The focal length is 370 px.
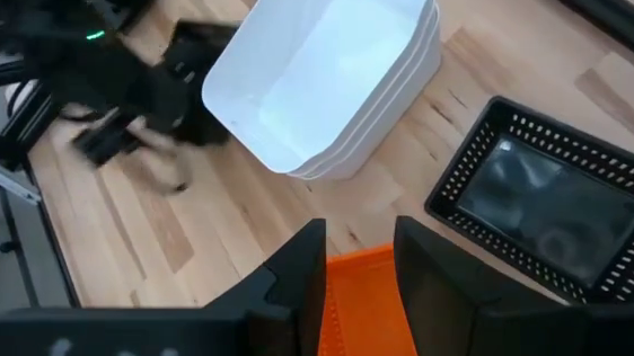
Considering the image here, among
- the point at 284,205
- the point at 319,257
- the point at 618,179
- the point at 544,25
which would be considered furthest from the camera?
the point at 284,205

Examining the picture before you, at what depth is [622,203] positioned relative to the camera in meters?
0.295

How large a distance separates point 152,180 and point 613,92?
56.4 cm

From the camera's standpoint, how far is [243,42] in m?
0.352

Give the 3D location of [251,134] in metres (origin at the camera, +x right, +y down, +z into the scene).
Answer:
(-0.062, -0.041, 0.344)

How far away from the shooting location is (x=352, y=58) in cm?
40.0

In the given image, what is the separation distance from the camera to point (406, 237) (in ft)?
0.294

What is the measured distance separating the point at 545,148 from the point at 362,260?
192 mm

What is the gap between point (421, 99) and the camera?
387 mm

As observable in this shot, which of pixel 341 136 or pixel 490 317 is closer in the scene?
pixel 490 317

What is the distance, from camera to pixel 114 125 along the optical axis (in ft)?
1.285

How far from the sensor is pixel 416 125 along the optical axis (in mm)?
385

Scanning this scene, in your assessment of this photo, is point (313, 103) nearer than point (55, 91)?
No

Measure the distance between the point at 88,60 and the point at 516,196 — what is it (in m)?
0.386

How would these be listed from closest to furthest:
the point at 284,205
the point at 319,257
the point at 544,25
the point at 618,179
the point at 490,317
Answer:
the point at 490,317 → the point at 319,257 → the point at 618,179 → the point at 544,25 → the point at 284,205

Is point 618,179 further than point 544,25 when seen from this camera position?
No

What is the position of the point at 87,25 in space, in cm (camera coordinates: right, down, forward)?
(-19.4, -12.9, 30.5)

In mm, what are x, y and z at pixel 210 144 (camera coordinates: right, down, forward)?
(-146, -46, 499)

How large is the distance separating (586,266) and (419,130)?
190 mm

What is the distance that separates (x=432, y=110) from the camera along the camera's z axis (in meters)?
0.380

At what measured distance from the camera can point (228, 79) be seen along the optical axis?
36.5cm

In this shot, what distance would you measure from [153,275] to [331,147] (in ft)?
1.193

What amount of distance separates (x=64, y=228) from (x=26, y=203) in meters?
0.138
